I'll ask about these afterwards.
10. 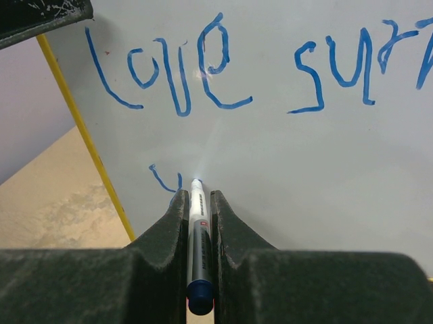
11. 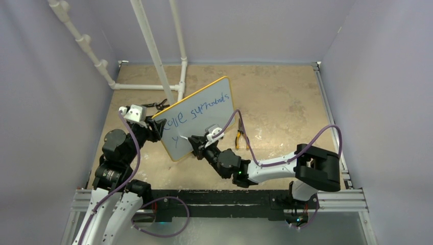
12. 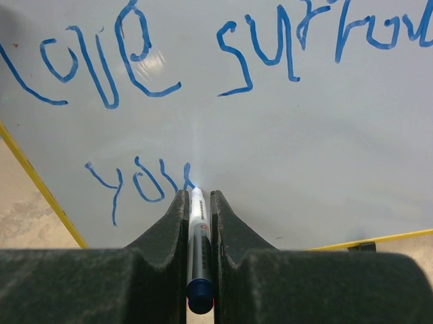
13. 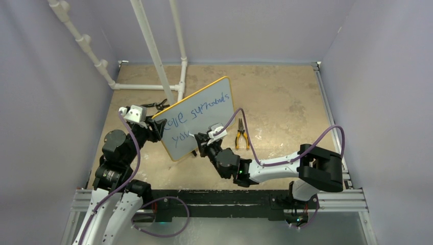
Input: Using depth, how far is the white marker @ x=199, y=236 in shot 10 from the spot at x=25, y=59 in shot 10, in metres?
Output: Looks like 0.524 meters.
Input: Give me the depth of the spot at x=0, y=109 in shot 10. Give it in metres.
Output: Around 0.477 meters.
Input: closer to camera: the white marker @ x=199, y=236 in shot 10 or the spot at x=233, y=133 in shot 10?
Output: I'd say the white marker @ x=199, y=236 in shot 10.
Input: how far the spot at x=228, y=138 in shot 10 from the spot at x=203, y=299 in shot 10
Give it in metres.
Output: The distance is about 0.131 meters.
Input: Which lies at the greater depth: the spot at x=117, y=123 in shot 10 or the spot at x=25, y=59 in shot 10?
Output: The spot at x=25, y=59 in shot 10.
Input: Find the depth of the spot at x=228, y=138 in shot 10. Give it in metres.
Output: 0.199 meters from the camera.
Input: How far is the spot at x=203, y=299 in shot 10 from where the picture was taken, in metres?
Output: The camera is 0.080 meters from the spot at x=203, y=299 in shot 10.
